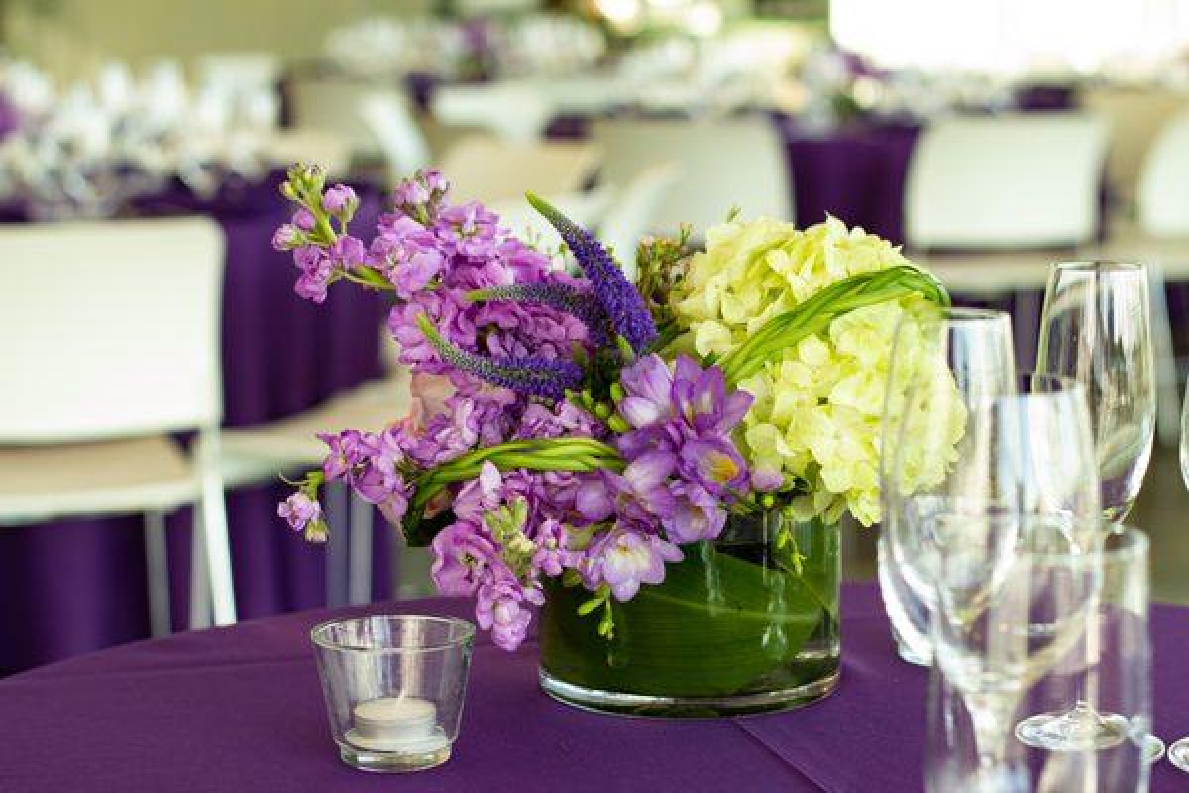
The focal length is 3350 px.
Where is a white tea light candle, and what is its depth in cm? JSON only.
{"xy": [397, 724], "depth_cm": 139.8}
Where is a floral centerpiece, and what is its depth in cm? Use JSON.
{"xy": [625, 435], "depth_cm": 139.6}
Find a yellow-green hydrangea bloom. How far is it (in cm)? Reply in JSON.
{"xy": [811, 373], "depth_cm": 141.9}
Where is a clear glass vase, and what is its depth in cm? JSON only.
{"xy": [708, 629], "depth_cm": 144.6}
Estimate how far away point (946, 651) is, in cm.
120.1
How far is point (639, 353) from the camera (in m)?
1.428
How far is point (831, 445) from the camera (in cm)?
140.8
